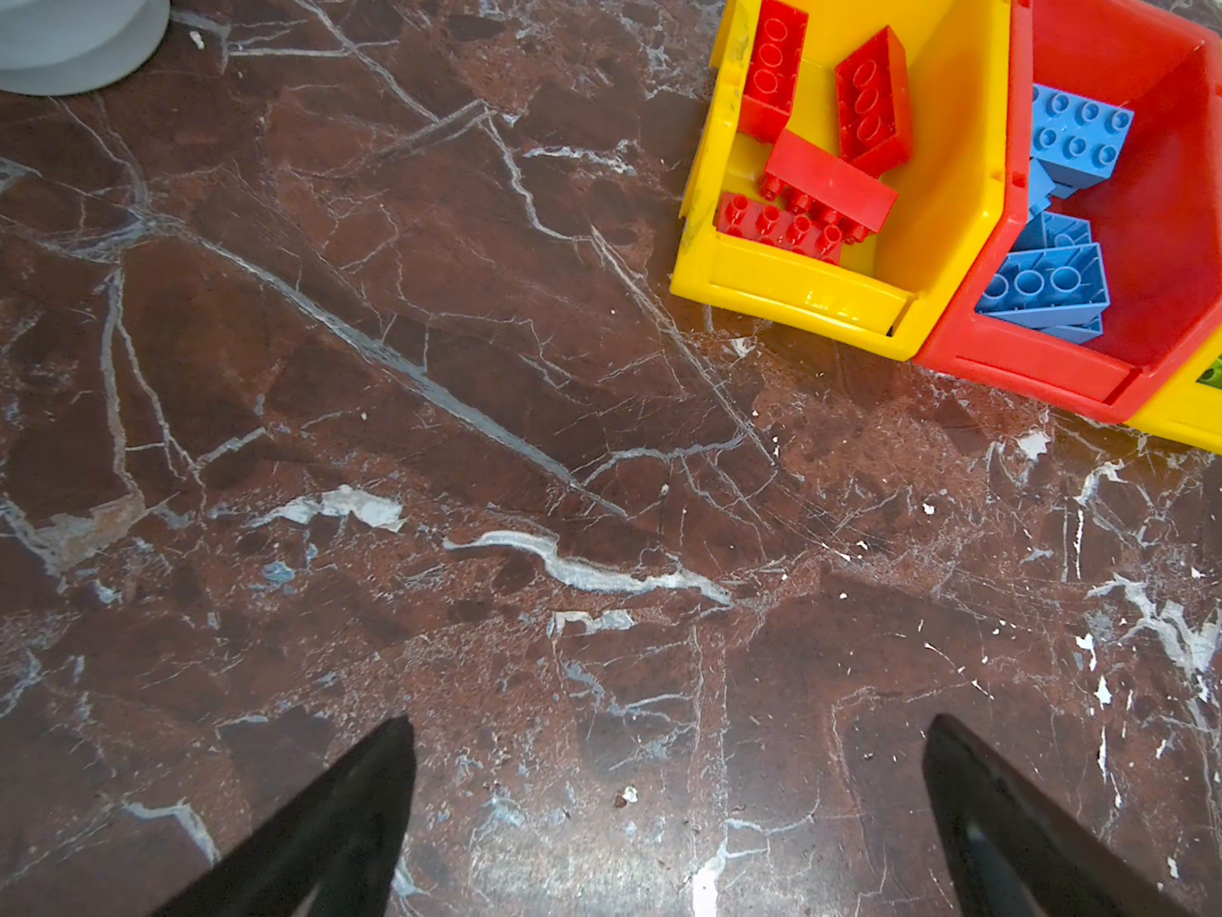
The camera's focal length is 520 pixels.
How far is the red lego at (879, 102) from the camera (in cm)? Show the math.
Actual span ≈ 3.8 cm
Edge pixels: (837, 105), (909, 100)
Span in the image = √((909 - 837)² + (105 - 100)²) = 72 px
Distance from the camera = focal length · actual span / span in the image = 520 · 3.8 / 72 = 27.4 cm
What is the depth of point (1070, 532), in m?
0.279
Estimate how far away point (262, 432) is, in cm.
20.9
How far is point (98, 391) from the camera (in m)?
0.201
